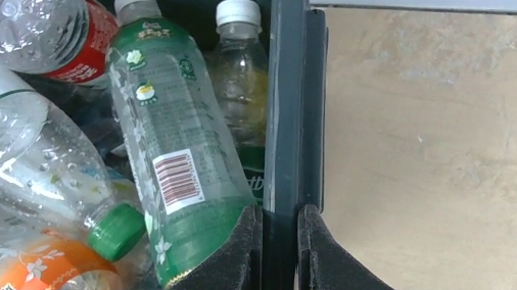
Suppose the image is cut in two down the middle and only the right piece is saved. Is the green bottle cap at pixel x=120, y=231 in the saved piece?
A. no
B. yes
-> A. no
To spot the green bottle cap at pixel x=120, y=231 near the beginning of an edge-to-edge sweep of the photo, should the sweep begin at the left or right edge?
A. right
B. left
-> B. left
